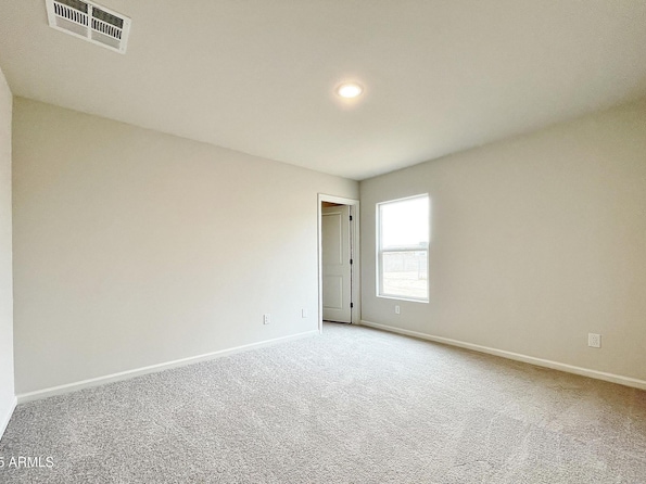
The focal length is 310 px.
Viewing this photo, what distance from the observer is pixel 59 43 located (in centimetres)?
188

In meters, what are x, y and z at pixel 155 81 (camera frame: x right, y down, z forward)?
(-1.26, -1.20, 2.29)

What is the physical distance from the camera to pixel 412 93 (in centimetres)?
247

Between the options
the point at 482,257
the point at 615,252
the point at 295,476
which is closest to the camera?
the point at 295,476

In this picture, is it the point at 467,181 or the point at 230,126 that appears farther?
the point at 467,181

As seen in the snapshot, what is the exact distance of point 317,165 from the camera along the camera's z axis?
437 cm

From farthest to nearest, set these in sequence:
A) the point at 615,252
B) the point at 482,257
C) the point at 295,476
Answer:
the point at 482,257, the point at 615,252, the point at 295,476

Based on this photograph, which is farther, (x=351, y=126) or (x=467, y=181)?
(x=467, y=181)

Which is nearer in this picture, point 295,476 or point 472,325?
point 295,476

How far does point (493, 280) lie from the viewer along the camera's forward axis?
3.57 metres

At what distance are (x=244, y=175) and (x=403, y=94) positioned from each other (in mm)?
2147

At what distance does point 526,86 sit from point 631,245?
1680mm

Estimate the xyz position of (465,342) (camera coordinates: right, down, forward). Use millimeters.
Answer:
(1765, 1246, 3817)

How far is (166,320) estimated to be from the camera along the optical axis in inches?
125

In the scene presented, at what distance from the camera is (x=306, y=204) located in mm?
4486

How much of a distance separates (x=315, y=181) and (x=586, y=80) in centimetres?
313

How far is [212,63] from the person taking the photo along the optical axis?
2.08 meters

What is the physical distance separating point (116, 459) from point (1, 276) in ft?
4.90

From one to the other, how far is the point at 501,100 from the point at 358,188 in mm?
2813

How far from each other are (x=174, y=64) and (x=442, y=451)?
3.00m

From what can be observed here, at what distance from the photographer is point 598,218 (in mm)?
2834

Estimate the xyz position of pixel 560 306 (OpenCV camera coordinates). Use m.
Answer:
(2.36, 0.64, 3.06)

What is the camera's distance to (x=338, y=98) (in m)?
2.53
